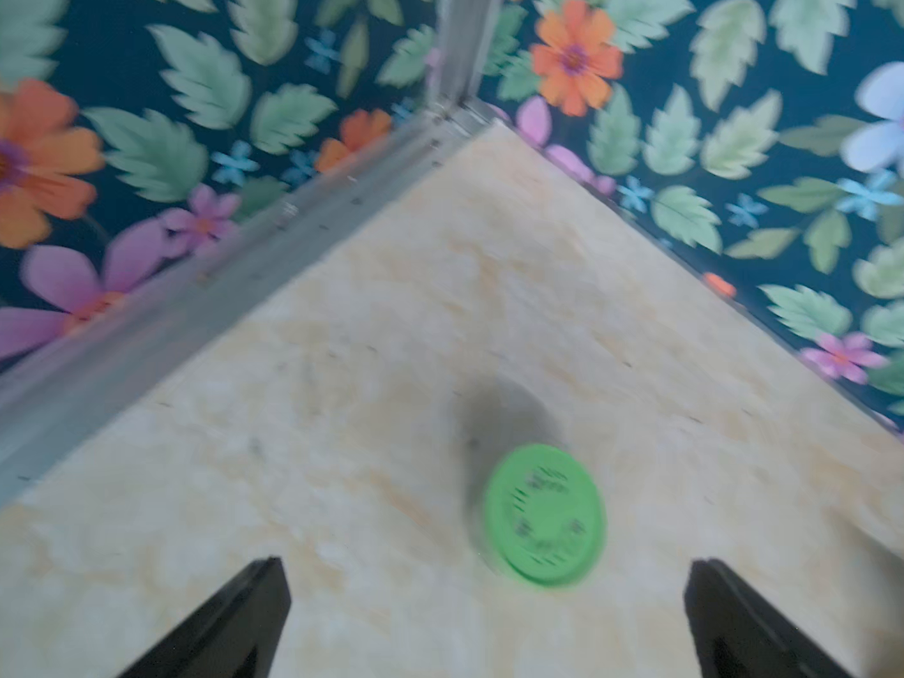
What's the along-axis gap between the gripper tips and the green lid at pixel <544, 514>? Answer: That'd be 102 mm.
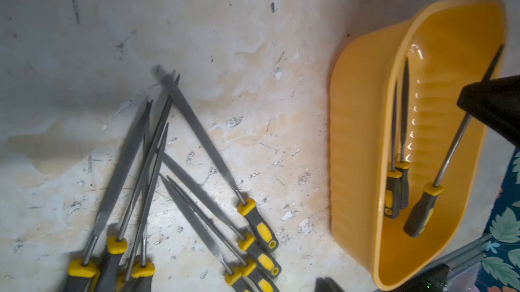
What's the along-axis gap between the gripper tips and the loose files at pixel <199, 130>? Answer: That'd be 99 mm.
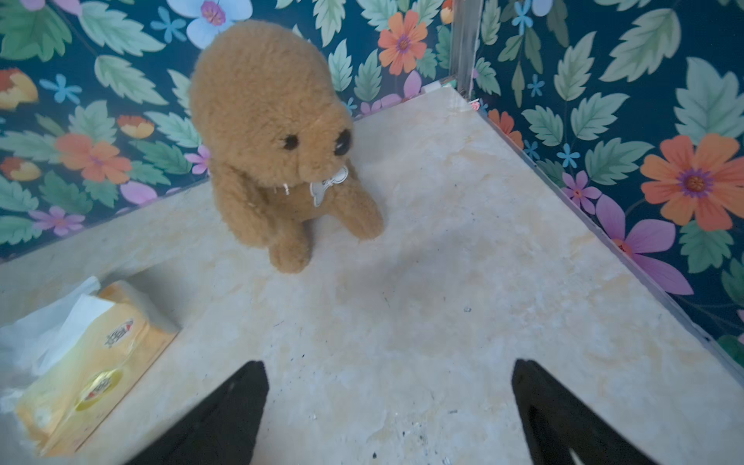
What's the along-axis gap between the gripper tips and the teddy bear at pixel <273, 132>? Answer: That'd be 132 mm.
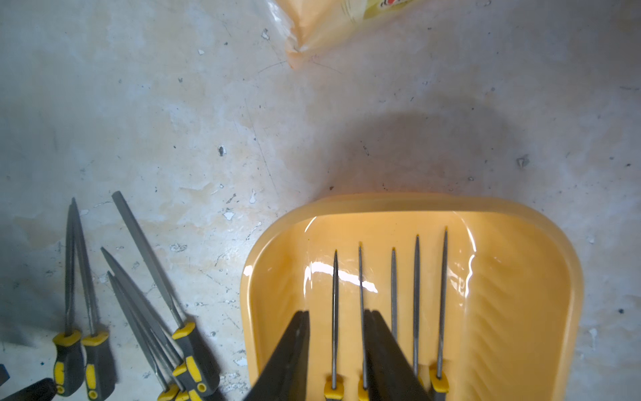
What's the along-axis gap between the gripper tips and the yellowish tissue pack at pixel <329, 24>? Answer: That'd be 74 mm.
